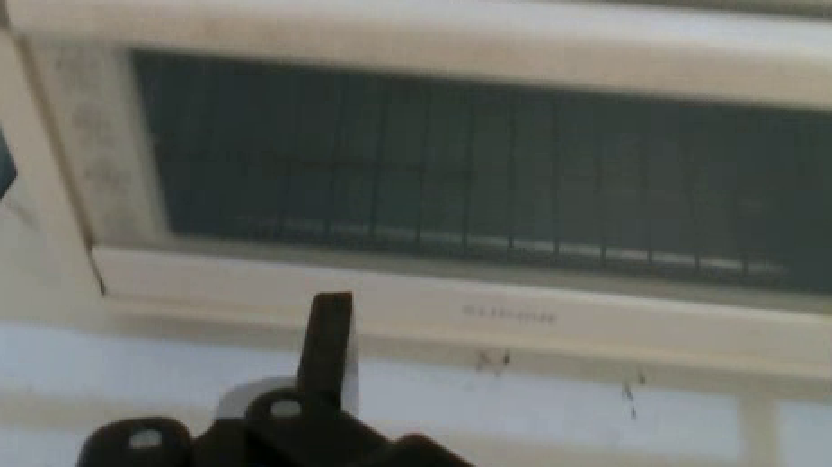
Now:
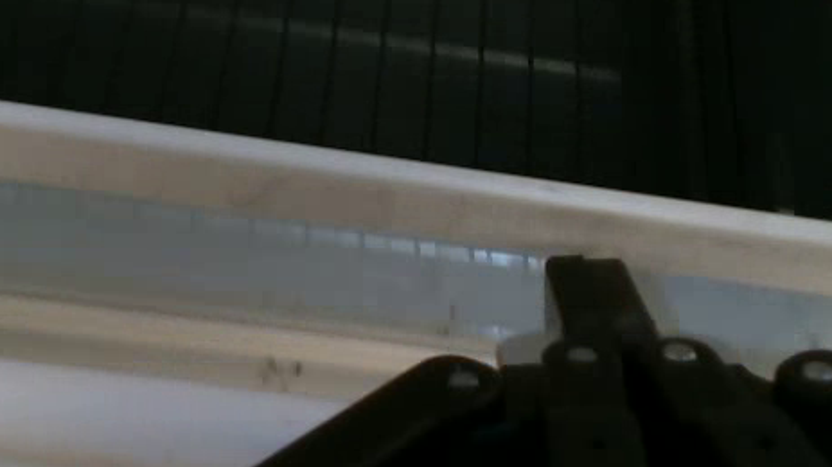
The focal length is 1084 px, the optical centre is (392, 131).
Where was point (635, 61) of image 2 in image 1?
hidden
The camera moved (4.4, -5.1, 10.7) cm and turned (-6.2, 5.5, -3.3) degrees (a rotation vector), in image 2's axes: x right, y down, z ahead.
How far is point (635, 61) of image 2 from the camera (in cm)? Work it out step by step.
Same point in image 1: hidden, so can't triangulate
Depth by eye ~ 52.3 cm
